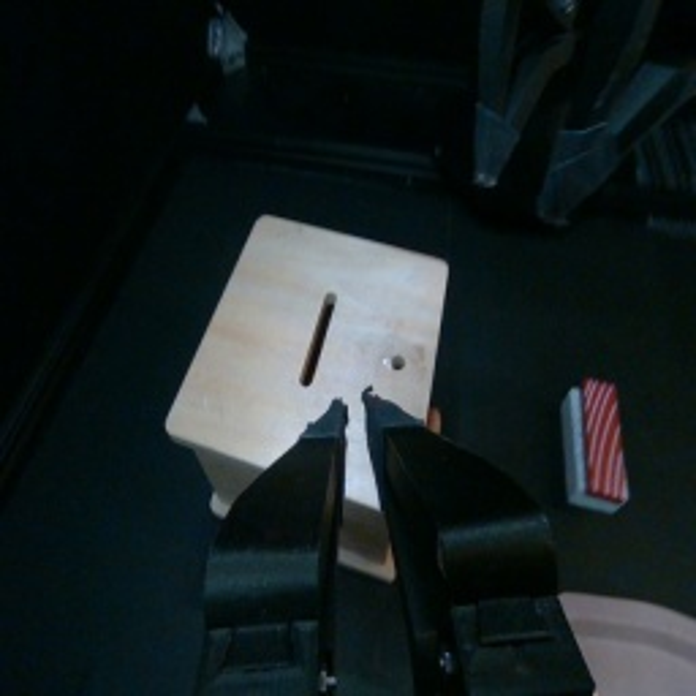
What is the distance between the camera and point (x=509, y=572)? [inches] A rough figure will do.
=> 3 inches
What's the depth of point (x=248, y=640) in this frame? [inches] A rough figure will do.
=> 3 inches
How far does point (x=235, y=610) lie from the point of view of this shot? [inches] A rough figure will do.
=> 3 inches
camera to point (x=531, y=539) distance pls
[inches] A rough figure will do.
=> 3 inches
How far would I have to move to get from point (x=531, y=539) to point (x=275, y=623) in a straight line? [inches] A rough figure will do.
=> 2 inches
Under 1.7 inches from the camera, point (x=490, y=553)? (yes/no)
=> No
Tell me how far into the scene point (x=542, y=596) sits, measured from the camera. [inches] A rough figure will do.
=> 3 inches
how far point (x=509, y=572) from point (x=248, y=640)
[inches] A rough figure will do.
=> 2 inches
